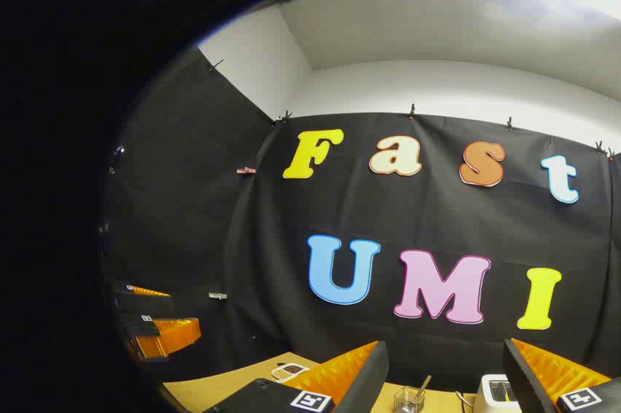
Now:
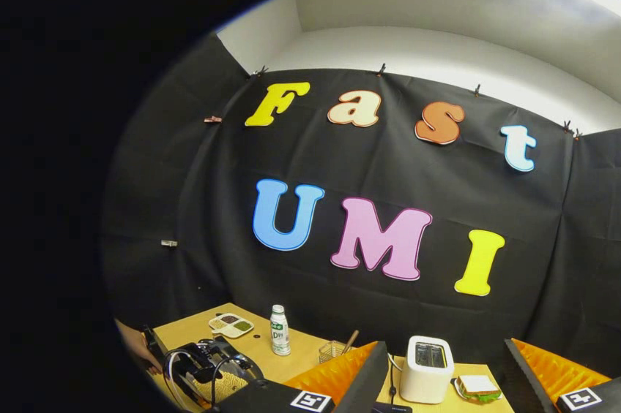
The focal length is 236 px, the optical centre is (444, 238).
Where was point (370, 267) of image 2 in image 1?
[434, 315]
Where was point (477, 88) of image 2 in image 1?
[509, 121]
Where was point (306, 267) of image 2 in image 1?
[370, 319]
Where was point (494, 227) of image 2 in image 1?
[550, 263]
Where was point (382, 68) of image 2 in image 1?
[412, 109]
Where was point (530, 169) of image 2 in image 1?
[576, 200]
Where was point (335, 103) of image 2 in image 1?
[374, 151]
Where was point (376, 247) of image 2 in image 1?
[439, 296]
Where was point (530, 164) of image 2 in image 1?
[575, 195]
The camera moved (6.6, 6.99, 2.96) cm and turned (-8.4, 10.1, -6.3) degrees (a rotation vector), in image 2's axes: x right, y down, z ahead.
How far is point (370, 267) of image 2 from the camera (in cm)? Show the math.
Match in image 1: (434, 315)
Lens distortion: too large to triangulate
Estimated depth ≈ 91.3 cm
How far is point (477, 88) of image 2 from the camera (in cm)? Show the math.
Match in image 1: (509, 121)
Lens distortion: too large to triangulate
Estimated depth ≈ 109.0 cm
